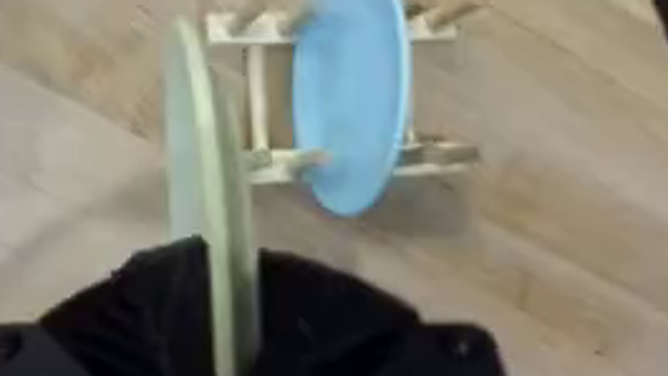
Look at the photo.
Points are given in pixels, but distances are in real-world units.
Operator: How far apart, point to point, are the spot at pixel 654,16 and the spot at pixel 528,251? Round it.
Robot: about 0.15 m
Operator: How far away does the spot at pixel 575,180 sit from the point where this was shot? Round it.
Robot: about 0.51 m
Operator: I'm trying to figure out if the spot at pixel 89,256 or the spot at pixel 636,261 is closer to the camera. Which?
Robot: the spot at pixel 89,256
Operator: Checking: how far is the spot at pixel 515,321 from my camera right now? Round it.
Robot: about 0.50 m
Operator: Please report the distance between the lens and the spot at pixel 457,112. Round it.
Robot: about 0.49 m
